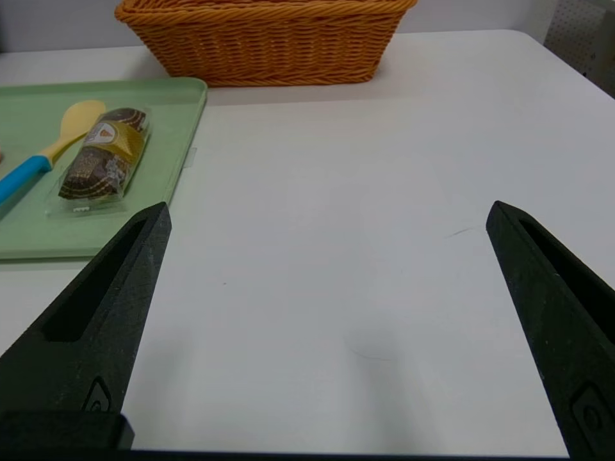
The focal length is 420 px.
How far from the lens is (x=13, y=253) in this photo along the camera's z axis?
256 mm

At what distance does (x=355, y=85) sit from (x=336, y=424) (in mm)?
360

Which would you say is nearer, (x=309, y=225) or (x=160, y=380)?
(x=160, y=380)

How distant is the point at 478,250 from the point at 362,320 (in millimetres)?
92

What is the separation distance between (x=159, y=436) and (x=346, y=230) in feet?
0.526

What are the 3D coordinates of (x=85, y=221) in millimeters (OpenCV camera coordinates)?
(-155, -7, 283)

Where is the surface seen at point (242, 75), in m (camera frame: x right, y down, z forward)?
(-0.070, -0.168, 0.446)

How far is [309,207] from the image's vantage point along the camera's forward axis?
294 mm

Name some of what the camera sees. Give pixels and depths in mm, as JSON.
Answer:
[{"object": "orange basket", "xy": [262, 45], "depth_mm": 411}, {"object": "snack", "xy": [102, 160], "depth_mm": 289}]

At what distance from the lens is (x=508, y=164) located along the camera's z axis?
1.085ft

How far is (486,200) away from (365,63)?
0.216 meters

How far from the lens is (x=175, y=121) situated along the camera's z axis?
0.386 metres

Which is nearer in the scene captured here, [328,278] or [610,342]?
[610,342]

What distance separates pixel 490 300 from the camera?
232 millimetres

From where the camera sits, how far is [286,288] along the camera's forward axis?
24.0 centimetres

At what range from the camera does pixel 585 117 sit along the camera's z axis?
0.389 meters

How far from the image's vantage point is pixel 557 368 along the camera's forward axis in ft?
0.283

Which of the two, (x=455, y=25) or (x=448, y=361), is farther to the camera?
(x=455, y=25)
